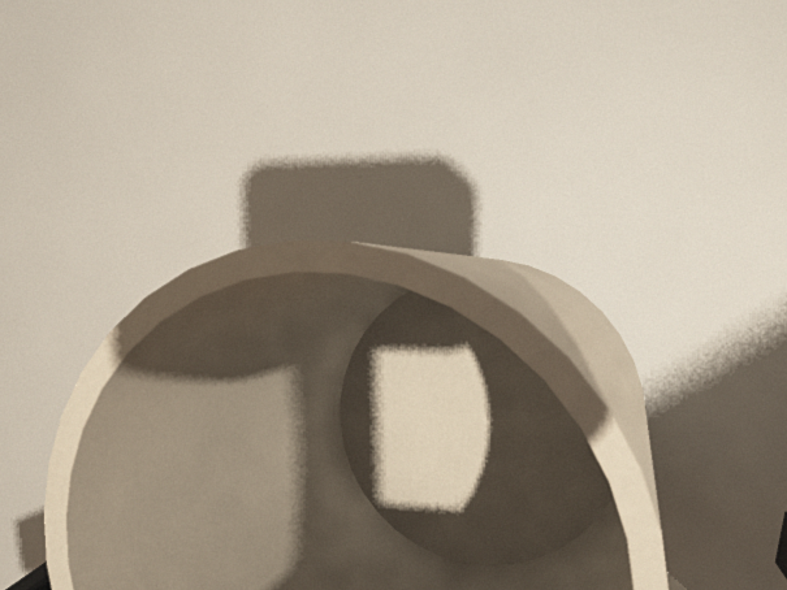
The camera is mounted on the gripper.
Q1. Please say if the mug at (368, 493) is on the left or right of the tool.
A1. left

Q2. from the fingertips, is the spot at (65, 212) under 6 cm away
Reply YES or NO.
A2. NO.

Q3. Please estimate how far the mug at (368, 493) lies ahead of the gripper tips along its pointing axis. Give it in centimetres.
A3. 2.9

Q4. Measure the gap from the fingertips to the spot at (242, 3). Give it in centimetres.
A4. 12.3

